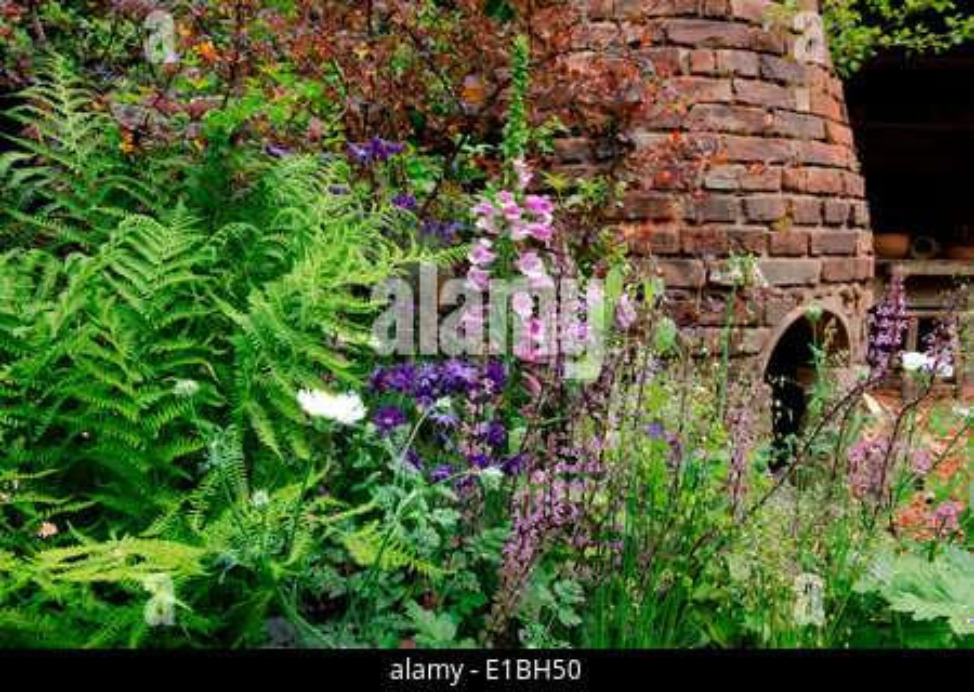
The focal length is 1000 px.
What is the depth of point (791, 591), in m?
1.327
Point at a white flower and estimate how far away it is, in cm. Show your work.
Pixel: (332, 405)
Opposite edges: (299, 398), (364, 411)
Apparent size = sqrt((364 - 299)^2 + (411 - 398)^2) = 66 px
True size: about 7.5 cm
Depth = focal length * true size / apparent size = 1000 * 7.5 / 66 = 113.6 cm
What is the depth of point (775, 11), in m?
2.663
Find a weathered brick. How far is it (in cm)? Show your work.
Pixel: (708, 33)
Opposite edges: (667, 29), (752, 40)
Apparent size = sqrt((752 - 667)^2 + (40 - 29)^2) = 86 px
True size: about 22.1 cm
Depth = focal length * true size / apparent size = 1000 * 22.1 / 86 = 257.0 cm
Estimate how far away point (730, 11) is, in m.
2.614
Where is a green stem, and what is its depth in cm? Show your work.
Pixel: (726, 353)
Opposite edges: (719, 422), (734, 280)
Apparent size = sqrt((734 - 719)^2 + (422 - 280)^2) = 143 px
True size: about 23.9 cm
Depth = focal length * true size / apparent size = 1000 * 23.9 / 143 = 167.1 cm
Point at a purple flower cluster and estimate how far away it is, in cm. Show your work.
Pixel: (451, 420)
Opposite edges: (379, 366), (522, 463)
Apparent size = sqrt((522 - 379)^2 + (463 - 366)^2) = 173 px
True size: about 24.8 cm
Depth = focal length * true size / apparent size = 1000 * 24.8 / 173 = 143.4 cm
